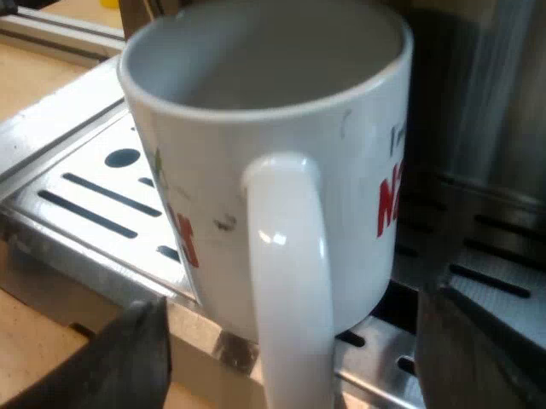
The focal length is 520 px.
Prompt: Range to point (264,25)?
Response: 17.7 cm

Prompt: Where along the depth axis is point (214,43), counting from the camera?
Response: 17.6 cm

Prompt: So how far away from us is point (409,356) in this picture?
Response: 17.7 cm

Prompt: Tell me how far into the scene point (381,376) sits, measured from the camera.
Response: 17.3 cm

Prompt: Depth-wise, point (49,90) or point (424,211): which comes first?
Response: Point (424,211)

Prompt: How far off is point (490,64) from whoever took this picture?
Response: 19.7 cm

